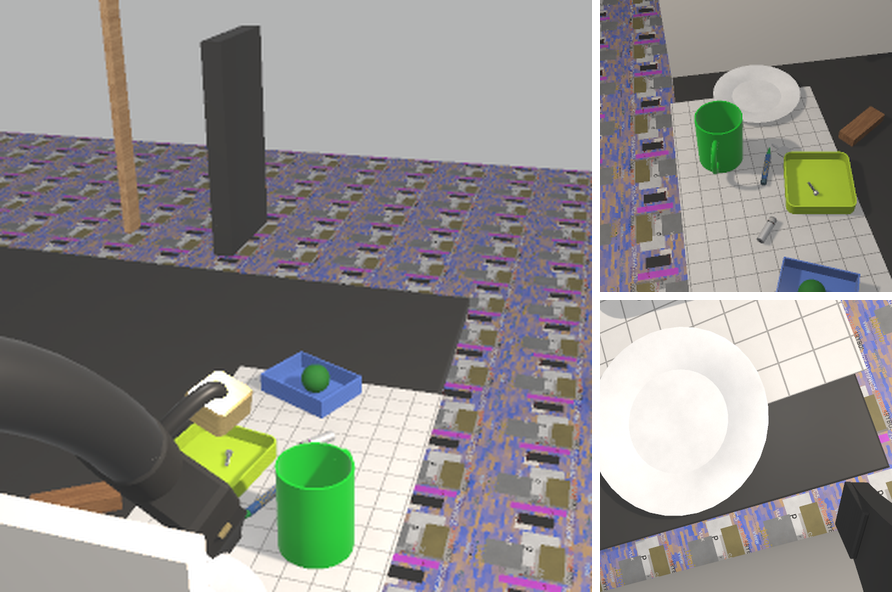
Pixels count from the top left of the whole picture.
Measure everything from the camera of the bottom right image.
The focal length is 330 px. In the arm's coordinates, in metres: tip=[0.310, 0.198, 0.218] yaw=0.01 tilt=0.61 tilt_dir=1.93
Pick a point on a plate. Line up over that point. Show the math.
Plate: at (678, 421)
Spot straight below the gripper: (764, 481)
Error right in the image ~ -0.089 m
Error up in the image ~ 0.061 m
Image right, in the arm's axes = (cos(yaw), sin(yaw)) = (cos(0.01), sin(0.01)) = (1.000, 0.010)
Image up, in the arm's axes = (-sin(yaw), cos(yaw)) = (-0.010, 1.000)
Move = error right * image right + error up * image up = -0.089 * (1.000, 0.010) + 0.061 * (-0.010, 1.000) = (-0.090, 0.060) m
Goal = tip + move = (0.310, 0.198) + (-0.090, 0.060) = (0.220, 0.258) m
Distance to move = sqrt((-0.090)**2 + 0.060**2) = 0.108 m
Lined up before the move (within 0.02 m)? 0.108 >= 0.02, so no
